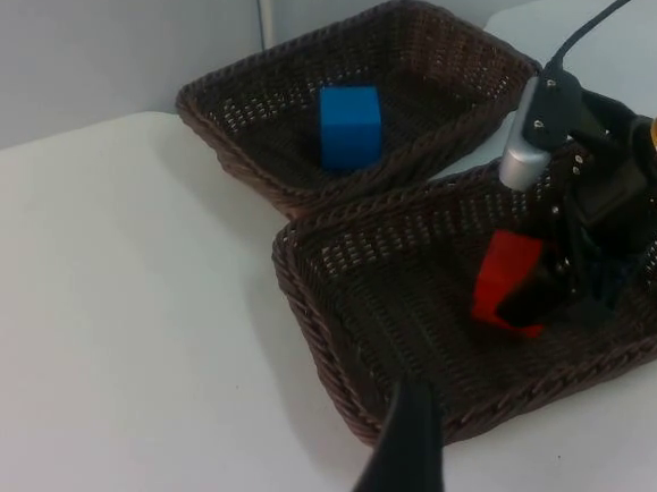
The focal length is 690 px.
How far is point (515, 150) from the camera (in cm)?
36.7
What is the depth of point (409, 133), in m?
0.65
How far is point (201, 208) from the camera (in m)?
0.59
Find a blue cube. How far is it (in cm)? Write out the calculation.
Position in the image: (352, 140)
Edge pixels: (320, 128), (380, 128)
Apparent span = 380 - 320 = 60 px
True span ≈ 4.9 cm
Depth = focal length × true span / apparent span = 690 × 4.9 / 60 = 56.4 cm
